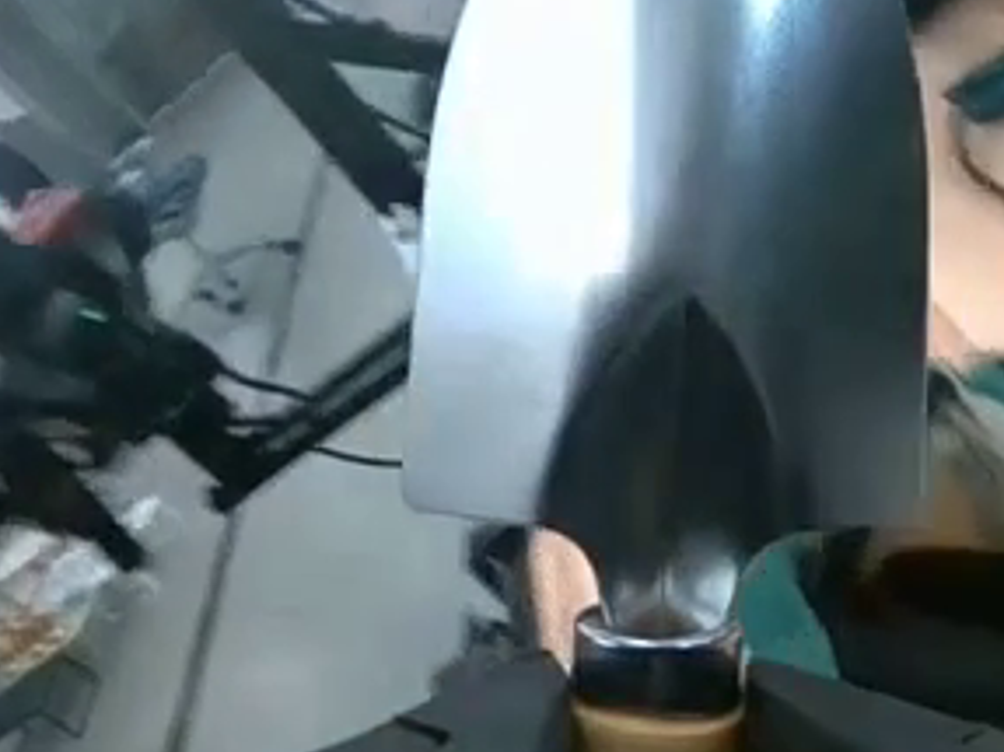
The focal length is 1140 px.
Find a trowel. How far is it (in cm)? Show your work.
Position in the image: (669, 215)
Endpoints: (449, 510), (911, 510)
Size in pixels = 911 − 449 = 462 px
True size ≈ 4.3 cm
Depth = focal length × true size ÷ size in pixels = 1140 × 4.3 ÷ 462 = 10.6 cm
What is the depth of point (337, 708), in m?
2.239
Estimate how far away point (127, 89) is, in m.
4.727
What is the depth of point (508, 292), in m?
0.103
